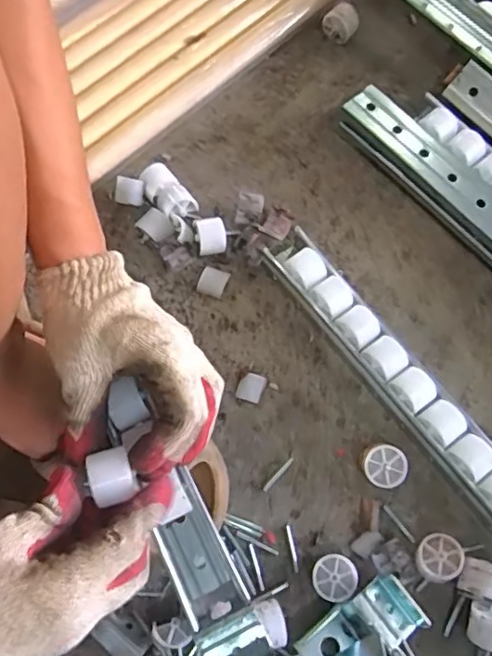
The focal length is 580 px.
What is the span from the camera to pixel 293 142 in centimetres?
62.5

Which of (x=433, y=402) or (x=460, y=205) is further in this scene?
(x=460, y=205)

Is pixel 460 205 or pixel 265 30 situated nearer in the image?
pixel 460 205

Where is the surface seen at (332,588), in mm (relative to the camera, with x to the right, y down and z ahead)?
(68, 203, 446)

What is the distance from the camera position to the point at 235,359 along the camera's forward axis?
1.770 ft

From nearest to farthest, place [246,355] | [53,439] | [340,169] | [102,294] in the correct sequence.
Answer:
[102,294] < [53,439] < [246,355] < [340,169]

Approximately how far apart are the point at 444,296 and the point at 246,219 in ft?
0.672

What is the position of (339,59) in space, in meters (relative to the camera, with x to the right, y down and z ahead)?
(0.104, -0.297, 0.656)

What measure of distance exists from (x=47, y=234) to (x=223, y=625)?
278 millimetres

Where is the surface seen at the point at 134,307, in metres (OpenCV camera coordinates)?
(-0.070, -0.013, 0.362)

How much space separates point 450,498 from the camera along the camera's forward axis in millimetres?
492

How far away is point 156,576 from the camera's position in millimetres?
469

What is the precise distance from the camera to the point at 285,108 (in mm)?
638

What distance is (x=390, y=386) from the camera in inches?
19.34

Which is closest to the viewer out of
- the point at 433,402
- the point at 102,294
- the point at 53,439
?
the point at 102,294

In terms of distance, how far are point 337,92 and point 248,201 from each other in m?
0.174

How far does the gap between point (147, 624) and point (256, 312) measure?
28.5 cm

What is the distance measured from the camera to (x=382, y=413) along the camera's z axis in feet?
1.714

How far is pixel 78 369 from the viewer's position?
1.160 feet

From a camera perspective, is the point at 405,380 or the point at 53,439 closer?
the point at 53,439

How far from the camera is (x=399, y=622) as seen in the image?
430 mm

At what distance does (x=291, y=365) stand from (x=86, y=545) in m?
0.269

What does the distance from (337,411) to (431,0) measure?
423 millimetres
